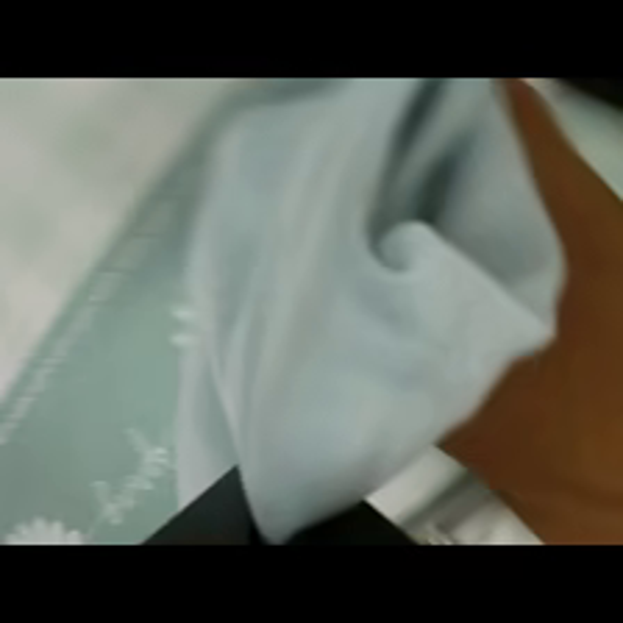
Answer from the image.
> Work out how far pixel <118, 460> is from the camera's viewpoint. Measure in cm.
From the look of it, pixel <118, 460> is 55 centimeters from the camera.
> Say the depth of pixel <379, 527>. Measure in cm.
The scene depth at pixel <379, 527> is 14 centimeters.
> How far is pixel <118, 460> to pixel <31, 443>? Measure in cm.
Taking depth into account, pixel <118, 460> and pixel <31, 443> are 8 centimeters apart.
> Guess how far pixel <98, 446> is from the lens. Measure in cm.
Seen from the camera, pixel <98, 446> lies at a depth of 55 centimeters.
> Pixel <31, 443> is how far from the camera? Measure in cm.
The camera is separated from pixel <31, 443> by 56 centimeters.
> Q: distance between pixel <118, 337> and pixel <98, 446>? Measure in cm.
The distance separating pixel <118, 337> and pixel <98, 446> is roughly 10 centimeters.
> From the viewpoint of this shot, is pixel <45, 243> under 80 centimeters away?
Yes
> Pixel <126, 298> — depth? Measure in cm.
Measured from the camera, pixel <126, 298> is 50 centimeters away.
